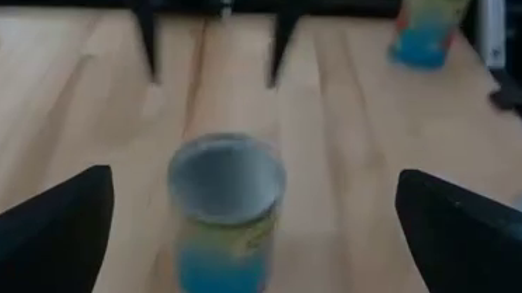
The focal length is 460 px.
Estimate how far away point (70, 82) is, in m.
0.498
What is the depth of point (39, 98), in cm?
47.5
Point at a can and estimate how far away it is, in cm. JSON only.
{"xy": [225, 173], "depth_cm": 26.7}
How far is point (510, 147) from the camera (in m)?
0.421
